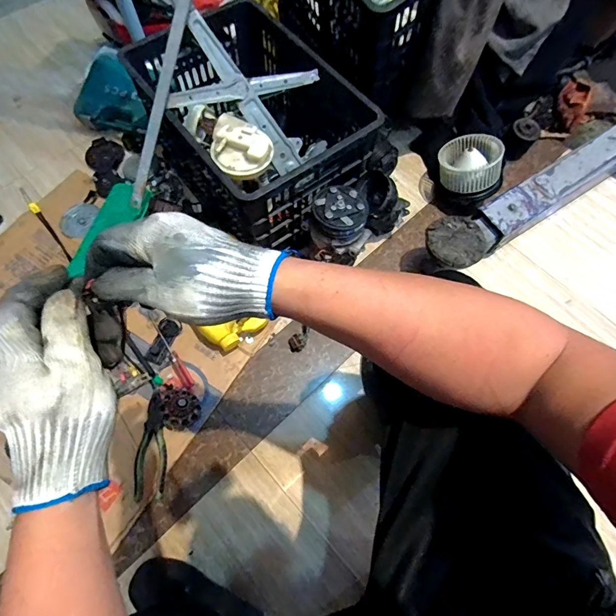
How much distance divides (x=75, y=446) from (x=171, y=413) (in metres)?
0.54

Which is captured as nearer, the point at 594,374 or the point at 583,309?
the point at 594,374

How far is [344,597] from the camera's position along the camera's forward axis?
666 mm

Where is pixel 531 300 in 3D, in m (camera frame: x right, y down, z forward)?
(0.552, -0.019, 0.935)

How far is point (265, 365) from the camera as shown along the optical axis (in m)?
0.83

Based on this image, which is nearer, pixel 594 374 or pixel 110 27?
pixel 594 374

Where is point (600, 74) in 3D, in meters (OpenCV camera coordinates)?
(1.010, -0.805, 1.302)

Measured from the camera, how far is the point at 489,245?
2.794ft

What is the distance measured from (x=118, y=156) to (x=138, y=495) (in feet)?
2.83

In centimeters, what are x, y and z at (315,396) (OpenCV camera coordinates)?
(1.6, 19.0, 80.8)

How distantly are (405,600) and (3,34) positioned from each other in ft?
6.04

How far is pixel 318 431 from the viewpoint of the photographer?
784mm

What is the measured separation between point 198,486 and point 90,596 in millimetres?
547

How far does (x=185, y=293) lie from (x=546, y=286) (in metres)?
0.98

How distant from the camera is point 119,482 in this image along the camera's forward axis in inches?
28.57

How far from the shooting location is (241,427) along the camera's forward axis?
78.6cm

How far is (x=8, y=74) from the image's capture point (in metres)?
1.18

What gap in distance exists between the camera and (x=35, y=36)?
1.28m

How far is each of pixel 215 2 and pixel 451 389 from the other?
126.6 centimetres

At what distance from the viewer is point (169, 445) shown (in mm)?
751

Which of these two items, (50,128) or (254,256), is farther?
(50,128)

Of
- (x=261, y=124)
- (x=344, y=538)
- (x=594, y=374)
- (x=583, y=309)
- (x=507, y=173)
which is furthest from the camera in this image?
(x=507, y=173)

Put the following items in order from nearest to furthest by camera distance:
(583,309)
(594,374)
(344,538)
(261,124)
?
1. (594,374)
2. (344,538)
3. (261,124)
4. (583,309)
